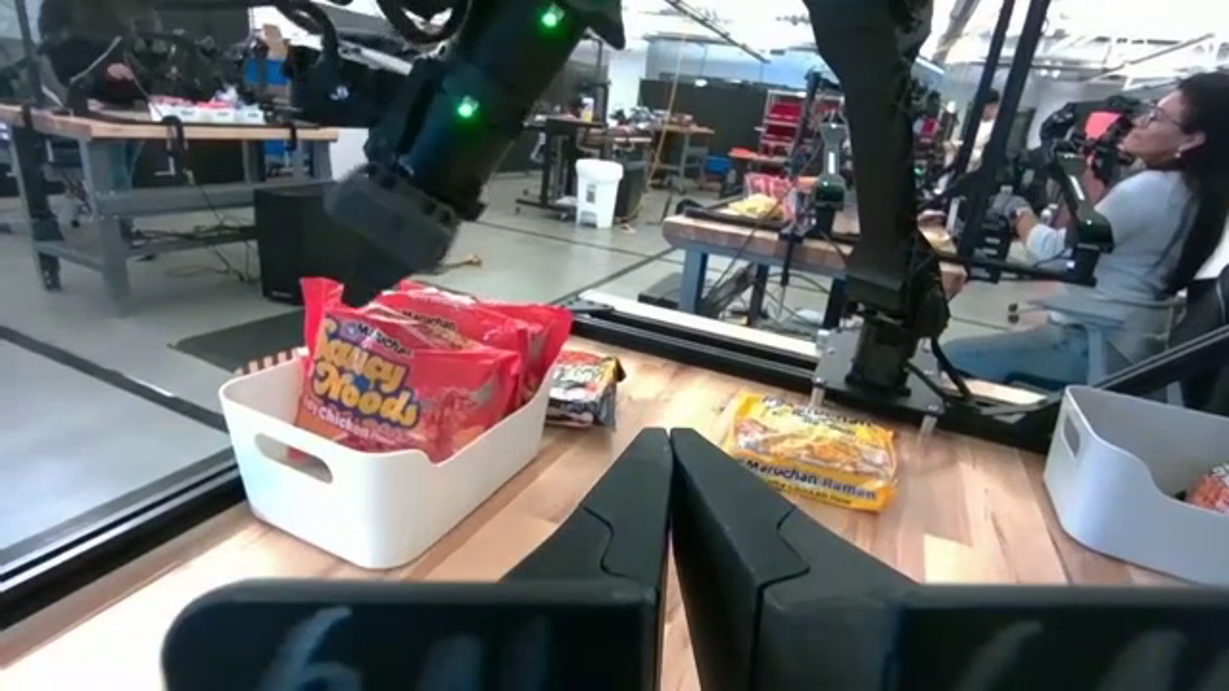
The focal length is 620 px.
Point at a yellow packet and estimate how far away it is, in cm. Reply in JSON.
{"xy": [820, 453], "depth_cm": 47.2}
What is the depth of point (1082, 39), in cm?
379.2
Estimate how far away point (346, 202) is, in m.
0.27
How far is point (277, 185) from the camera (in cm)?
325.2
